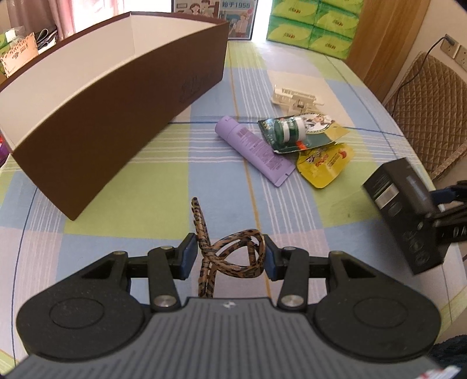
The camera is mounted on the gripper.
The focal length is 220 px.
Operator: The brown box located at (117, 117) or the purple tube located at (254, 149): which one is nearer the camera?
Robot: Going with the brown box.
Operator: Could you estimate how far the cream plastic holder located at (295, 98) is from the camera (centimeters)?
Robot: The camera is 30.9 centimeters from the cream plastic holder located at (295, 98).
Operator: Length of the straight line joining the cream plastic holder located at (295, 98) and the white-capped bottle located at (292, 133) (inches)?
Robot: I get 3.8 inches.
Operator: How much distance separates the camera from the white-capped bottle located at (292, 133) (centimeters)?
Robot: I'd estimate 25.0 centimeters.
